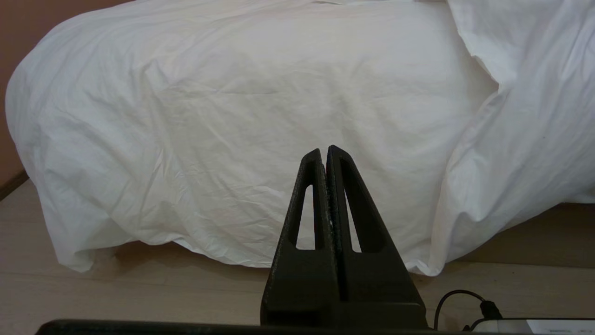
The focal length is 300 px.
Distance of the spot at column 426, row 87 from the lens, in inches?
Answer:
18.0 in
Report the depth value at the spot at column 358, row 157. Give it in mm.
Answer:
487 mm
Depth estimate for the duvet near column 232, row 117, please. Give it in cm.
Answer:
51.3 cm
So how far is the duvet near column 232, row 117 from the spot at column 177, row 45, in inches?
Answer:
7.0 in
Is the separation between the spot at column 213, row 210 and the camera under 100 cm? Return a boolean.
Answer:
true
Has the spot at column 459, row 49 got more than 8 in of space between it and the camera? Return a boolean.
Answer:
true
